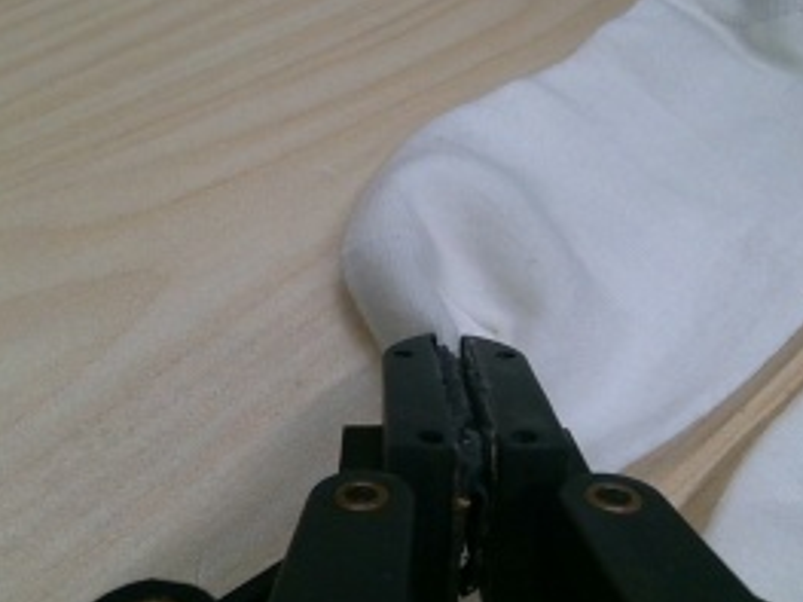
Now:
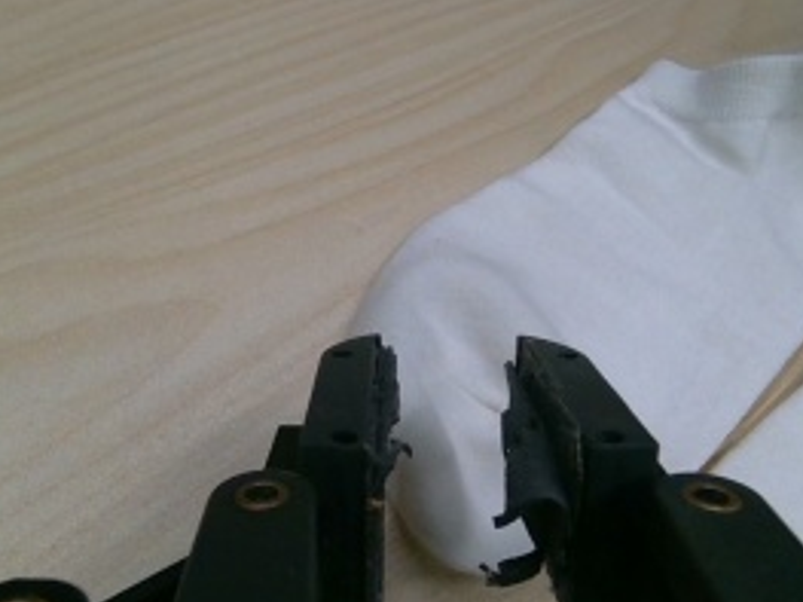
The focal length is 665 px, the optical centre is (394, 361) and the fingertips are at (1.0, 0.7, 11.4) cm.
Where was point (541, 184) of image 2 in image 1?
[561, 88]
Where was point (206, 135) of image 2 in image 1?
[153, 80]
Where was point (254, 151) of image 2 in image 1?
[209, 94]
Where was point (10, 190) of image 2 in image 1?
out of view
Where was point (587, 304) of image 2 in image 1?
[606, 219]
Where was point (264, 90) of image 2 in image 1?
[220, 23]
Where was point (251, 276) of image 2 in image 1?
[206, 240]
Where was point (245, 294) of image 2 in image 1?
[200, 261]
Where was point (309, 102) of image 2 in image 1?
[273, 34]
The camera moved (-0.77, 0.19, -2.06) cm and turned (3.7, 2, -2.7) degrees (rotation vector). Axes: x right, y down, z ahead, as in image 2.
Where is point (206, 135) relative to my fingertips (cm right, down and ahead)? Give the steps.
In image 1: (153, 80)
Lens distortion: small
Without the rotation = (153, 80) rotated by (-3.7, -2, 2.7) degrees = (145, 115)
Shift in x = 145 - 206 = -61 px
Pixels from centre = 145 - 394 = -249 px
Depth = (focal length * move right - pixels from centre * move ahead) / shift = (665 * (-0.77) - (-249) * (-2.06)) / (-61) = (-512.05 - 512.94) / (-61) = -1024.99 / (-61) = 16.8 cm
Right of the camera = (x - centre x) * depth / focal length = (206 - 394) * 16.8 / 665 = -4.7 cm
Down from the camera = (y - centre y) * depth / focal length = (135 - 361) * 16.8 / 665 = -5.7 cm
From the fingertips = (right, down, depth) - fingertips = (-4.7, -5.7, 16.8) - (1.0, 0.7, 11.4) = (-5.7, -6.4, 5.4) cm
Between the fingers? no
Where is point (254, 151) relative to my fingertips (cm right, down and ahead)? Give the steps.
In image 1: (209, 94)
Lens distortion: small
Without the rotation = (209, 94) rotated by (-3.7, -2, 2.7) degrees = (200, 132)
Shift in x = 200 - 254 = -54 px
Pixels from centre = 200 - 394 = -194 px
Depth = (focal length * move right - pixels from centre * move ahead) / shift = (665 * (-0.77) - (-194) * (-2.06)) / (-54) = (-512.05 - 399.64) / (-54) = -911.69 / (-54) = 16.9 cm
Right of the camera = (x - centre x) * depth / focal length = (254 - 394) * 16.9 / 665 = -3.6 cm
Down from the camera = (y - centre y) * depth / focal length = (151 - 361) * 16.9 / 665 = -5.3 cm
From the fingertips = (right, down, depth) - fingertips = (-3.6, -5.3, 16.9) - (1.0, 0.7, 11.4) = (-4.6, -6.0, 5.5) cm
Between the fingers? no
